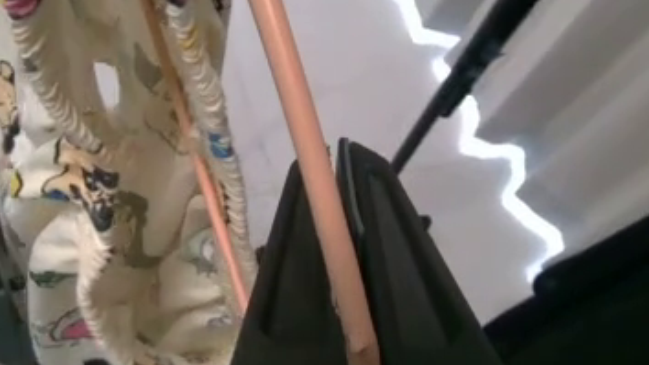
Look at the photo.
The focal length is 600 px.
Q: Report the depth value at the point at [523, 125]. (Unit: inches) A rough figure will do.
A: About 55 in.
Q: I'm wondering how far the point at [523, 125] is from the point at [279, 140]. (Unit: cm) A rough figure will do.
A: Somewhere around 57 cm.
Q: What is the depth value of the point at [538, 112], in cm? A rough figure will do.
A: It's roughly 136 cm from the lens.
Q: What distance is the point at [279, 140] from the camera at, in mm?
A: Somewhere near 1321 mm.
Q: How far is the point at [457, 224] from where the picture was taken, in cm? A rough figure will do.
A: Maybe 131 cm.
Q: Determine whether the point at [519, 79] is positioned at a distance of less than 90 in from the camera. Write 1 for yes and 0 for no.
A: 1
